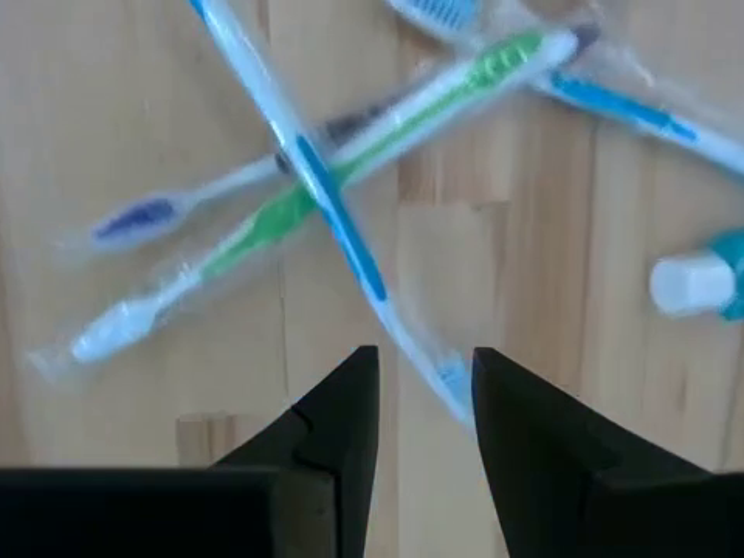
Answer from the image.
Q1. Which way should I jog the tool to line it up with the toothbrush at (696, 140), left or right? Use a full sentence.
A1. With the gripper as reference, the toothbrush at (696, 140) sits to the right.

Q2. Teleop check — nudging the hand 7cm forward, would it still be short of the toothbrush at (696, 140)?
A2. Yes

